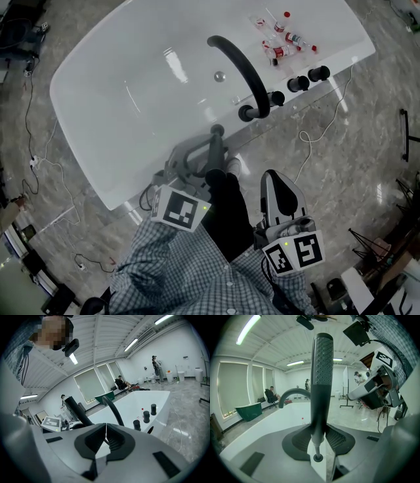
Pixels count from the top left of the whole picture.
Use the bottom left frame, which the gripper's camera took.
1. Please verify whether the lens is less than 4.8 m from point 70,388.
Yes.
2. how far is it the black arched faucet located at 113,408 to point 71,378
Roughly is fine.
3.9 m.
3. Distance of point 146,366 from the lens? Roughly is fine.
2.7 m.
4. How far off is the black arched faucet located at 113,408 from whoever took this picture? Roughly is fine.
0.2 m.
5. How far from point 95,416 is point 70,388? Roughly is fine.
3.2 m.
